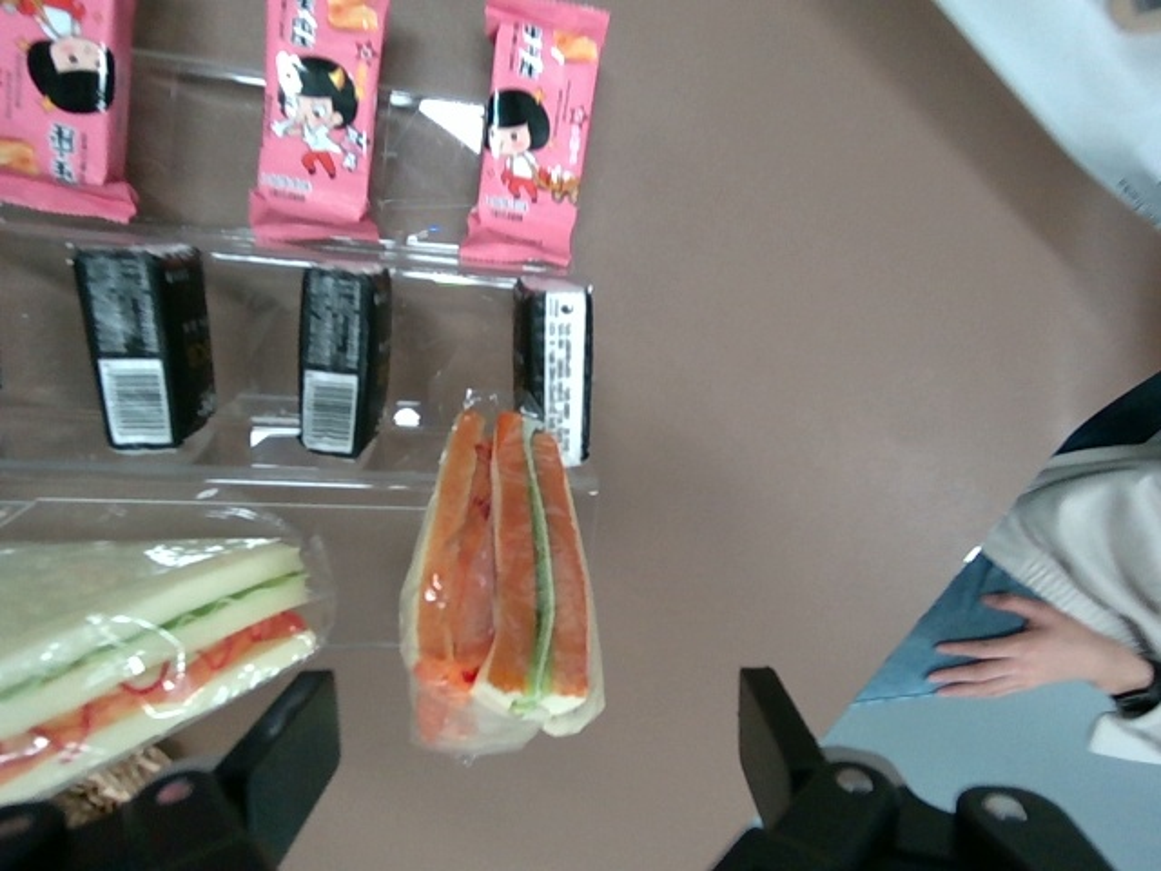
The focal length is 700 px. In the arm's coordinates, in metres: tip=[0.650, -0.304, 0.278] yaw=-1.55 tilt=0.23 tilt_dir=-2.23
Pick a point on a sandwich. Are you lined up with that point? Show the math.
Sandwich: at (507, 572)
Where the gripper would land: (519, 555)
Error right in the picture ≈ -0.004 m
Error up in the picture ≈ -0.004 m
Picture right, in the arm's axes = (cos(yaw), sin(yaw)) = (cos(-1.55), sin(-1.55)) = (0.021, -1.000)
Picture up, in the arm's axes = (-sin(yaw), cos(yaw)) = (1.000, 0.021)
Move = error right × picture right + error up × picture up = -0.004 × (0.021, -1.000) + (-0.004) × (1.000, 0.021) = (-0.004, 0.004) m
Goal = tip + move = (0.650, -0.304) + (-0.004, 0.004) = (0.646, -0.300) m
Distance to move = √((-0.004)² + 0.004²) = 0.006 m
Lined up (within 0.02 m)? 0.006 < 0.02, so yes
